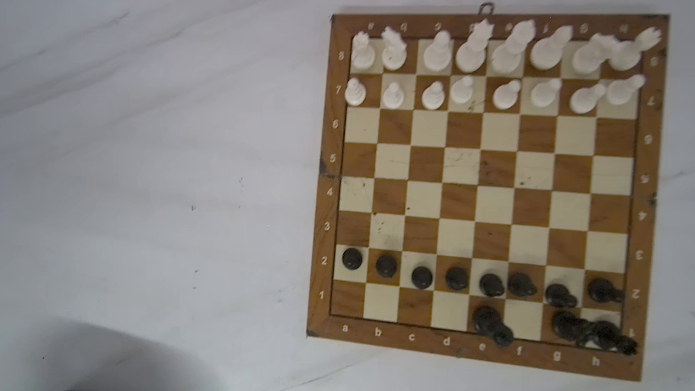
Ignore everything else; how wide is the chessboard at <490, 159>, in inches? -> 9.4 inches
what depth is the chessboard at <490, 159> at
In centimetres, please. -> 25.7 centimetres
